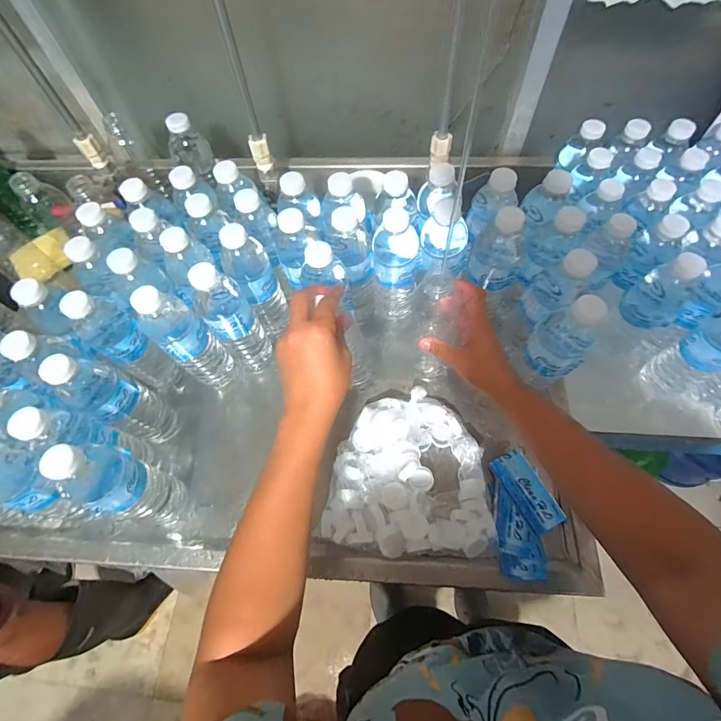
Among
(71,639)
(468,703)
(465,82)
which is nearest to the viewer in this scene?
(468,703)

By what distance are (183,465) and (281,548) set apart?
11.06 inches

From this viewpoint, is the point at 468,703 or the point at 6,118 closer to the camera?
the point at 468,703

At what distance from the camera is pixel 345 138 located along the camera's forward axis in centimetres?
71.9

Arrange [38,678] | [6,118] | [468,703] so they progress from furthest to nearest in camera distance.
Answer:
[38,678], [6,118], [468,703]

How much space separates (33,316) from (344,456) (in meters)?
0.407

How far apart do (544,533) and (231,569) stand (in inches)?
14.55

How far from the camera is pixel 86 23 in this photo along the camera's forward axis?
60.2 centimetres

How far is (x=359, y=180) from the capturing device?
2.162 ft

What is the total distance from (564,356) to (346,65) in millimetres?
551

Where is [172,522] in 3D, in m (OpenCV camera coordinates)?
(-0.246, 0.212, 0.533)

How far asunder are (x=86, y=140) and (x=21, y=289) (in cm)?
24.7

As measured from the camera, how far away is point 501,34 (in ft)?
1.753

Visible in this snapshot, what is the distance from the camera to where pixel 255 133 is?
540 mm

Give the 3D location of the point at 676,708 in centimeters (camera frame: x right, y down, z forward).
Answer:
(18.6, 20.4, 24.1)

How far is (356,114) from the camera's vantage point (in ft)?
2.233

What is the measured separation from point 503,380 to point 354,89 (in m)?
0.532

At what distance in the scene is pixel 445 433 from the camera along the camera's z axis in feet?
1.814

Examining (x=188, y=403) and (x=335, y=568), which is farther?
(x=188, y=403)

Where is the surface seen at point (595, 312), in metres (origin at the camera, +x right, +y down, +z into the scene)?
(0.238, -0.049, 0.411)

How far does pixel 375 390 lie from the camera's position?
60.2 centimetres

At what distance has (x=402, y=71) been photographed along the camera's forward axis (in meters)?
0.641
